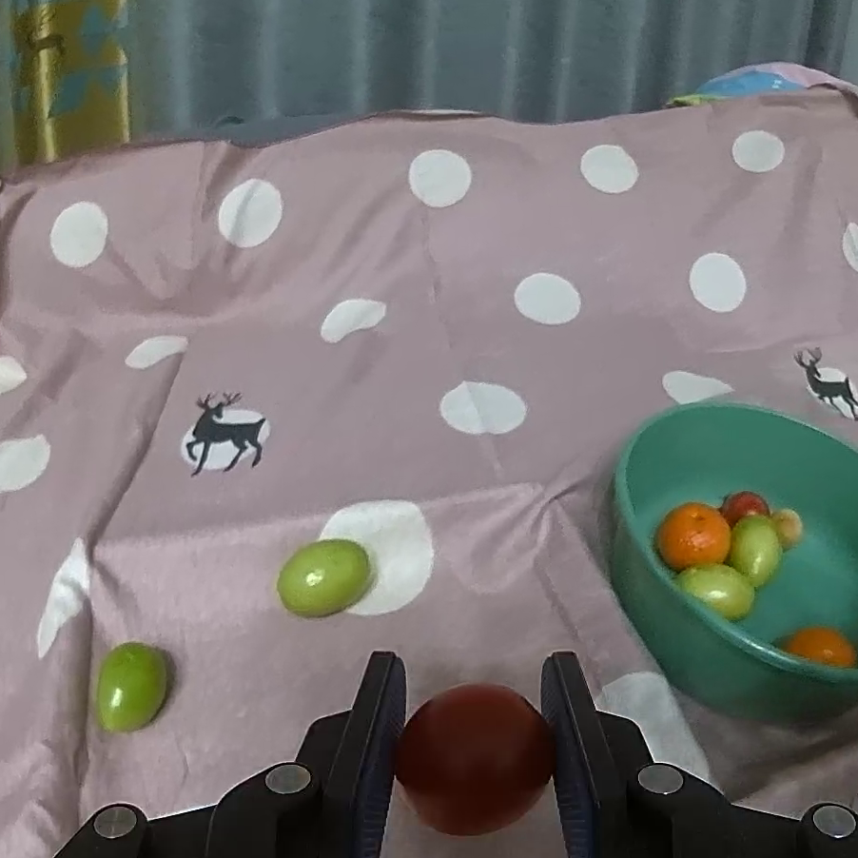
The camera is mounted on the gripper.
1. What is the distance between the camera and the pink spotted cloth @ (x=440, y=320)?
It's 53.6 centimetres away.
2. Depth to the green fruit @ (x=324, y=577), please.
The camera is 28.9 centimetres from the green fruit @ (x=324, y=577).
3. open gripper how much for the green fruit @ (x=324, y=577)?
I'd estimate 5.1 centimetres.
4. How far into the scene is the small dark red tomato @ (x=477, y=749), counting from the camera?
9.5 centimetres from the camera.
